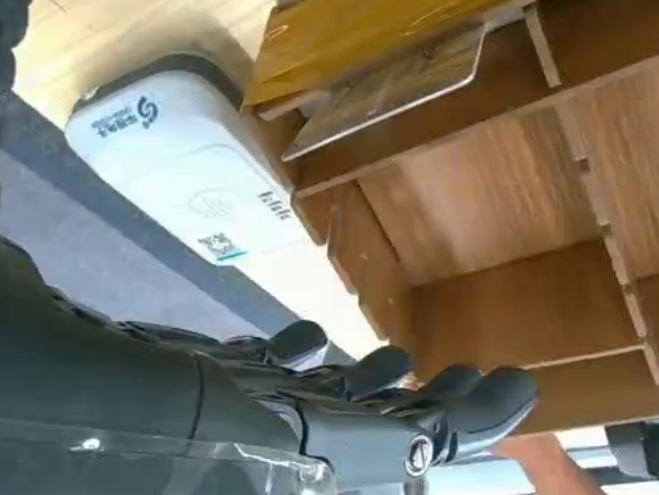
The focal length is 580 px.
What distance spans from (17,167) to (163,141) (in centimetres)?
153.2

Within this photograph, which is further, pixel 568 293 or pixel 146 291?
pixel 146 291

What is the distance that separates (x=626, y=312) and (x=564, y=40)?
108 mm

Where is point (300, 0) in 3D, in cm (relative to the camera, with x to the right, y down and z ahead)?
(-1.1, -10.1, 23.3)

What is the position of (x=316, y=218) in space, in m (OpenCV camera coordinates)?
(-0.005, -0.011, 0.224)

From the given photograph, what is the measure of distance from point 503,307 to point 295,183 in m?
0.107

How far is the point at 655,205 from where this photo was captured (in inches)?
8.75

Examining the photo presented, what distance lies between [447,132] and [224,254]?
0.638 ft

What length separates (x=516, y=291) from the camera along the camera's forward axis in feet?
0.813

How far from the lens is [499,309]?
9.76 inches

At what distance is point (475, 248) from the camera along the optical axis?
0.260 meters

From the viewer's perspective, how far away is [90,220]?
5.806 feet

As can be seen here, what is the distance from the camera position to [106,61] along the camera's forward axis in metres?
0.275

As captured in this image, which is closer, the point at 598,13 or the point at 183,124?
the point at 598,13

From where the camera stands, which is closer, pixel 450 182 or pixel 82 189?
pixel 450 182

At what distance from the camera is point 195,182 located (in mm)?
294

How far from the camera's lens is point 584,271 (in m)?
0.233
